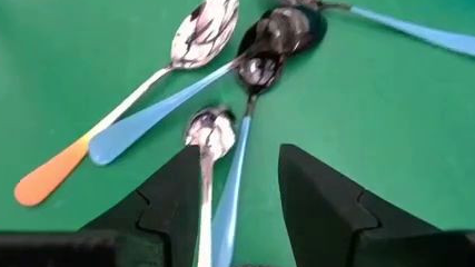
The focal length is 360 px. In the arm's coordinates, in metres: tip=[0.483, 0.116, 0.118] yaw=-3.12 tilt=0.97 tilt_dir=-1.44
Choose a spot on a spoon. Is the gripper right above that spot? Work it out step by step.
Spoon: at (208, 148)
Spot straight below the gripper: (254, 249)
Error right in the image ≈ -0.023 m
Error up in the image ≈ 0.056 m
Image right, in the arm's axes = (cos(yaw), sin(yaw)) = (cos(-3.12), sin(-3.12)) = (-1.000, -0.022)
Image up, in the arm's axes = (-sin(yaw), cos(yaw)) = (0.022, -1.000)
Move = error right × image right + error up × image up = -0.023 × (-1.000, -0.022) + 0.056 × (0.022, -1.000) = (0.024, -0.055) m
Goal = tip + move = (0.483, 0.116) + (0.024, -0.055) = (0.507, 0.061) m
Distance to move = √(0.024² + (-0.055)²) = 0.060 m
Lined up (within 0.02 m)? 0.060 ≥ 0.02, so no
